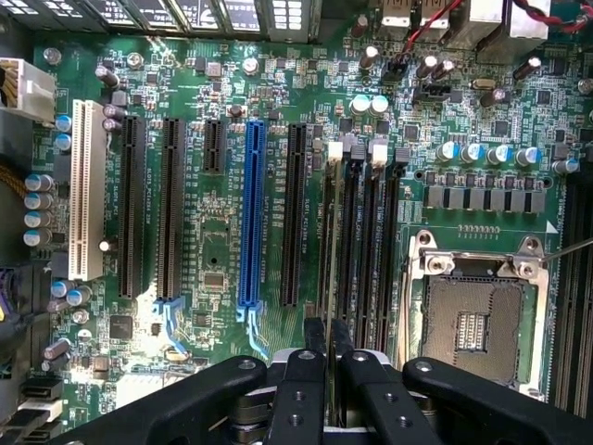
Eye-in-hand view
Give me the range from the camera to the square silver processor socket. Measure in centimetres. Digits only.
18.7
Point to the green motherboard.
(214, 241)
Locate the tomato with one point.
not in this picture
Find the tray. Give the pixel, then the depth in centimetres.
no tray in view
